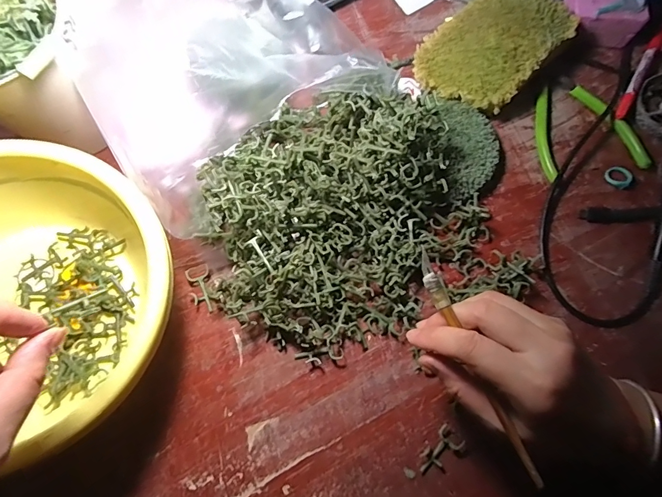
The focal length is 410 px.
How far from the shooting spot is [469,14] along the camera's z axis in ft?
1.26

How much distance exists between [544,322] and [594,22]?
0.33 m

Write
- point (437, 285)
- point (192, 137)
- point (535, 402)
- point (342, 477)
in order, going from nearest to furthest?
point (535, 402) < point (437, 285) < point (342, 477) < point (192, 137)

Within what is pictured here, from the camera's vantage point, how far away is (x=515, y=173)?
391 mm

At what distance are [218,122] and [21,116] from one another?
153mm

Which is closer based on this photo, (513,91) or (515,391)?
(515,391)

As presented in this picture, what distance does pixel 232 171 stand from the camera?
0.35m

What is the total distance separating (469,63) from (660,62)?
216 millimetres

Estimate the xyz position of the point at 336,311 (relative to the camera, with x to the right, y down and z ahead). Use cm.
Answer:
(0.5, 5.4, 34.9)

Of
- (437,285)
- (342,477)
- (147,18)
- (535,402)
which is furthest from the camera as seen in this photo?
(147,18)

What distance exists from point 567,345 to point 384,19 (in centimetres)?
37.5

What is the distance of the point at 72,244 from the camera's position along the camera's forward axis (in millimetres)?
360

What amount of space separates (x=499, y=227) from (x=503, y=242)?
0.052 ft

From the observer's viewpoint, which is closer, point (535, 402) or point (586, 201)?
point (535, 402)

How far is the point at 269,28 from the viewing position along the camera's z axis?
376mm

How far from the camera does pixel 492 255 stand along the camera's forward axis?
358 millimetres

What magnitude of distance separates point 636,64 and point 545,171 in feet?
0.52

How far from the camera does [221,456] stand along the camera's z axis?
0.33 meters

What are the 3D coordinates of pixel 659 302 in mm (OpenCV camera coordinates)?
(286, 47, 354)

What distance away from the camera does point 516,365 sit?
0.761 ft

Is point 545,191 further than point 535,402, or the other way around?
point 545,191

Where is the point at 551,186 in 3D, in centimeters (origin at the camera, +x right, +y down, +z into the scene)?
(20.8, -5.8, 38.3)

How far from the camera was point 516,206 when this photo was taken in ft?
1.25
